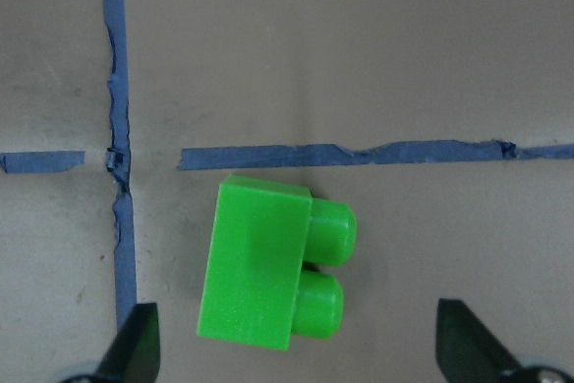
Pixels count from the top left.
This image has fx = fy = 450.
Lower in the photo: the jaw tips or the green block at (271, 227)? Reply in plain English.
In the photo, the jaw tips appear lower than the green block at (271, 227).
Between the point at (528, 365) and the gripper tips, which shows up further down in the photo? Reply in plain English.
The point at (528, 365) is further down in the photo.
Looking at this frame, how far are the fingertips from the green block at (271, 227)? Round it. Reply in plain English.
The gap between the jaw tips and the green block at (271, 227) is about 3 cm.
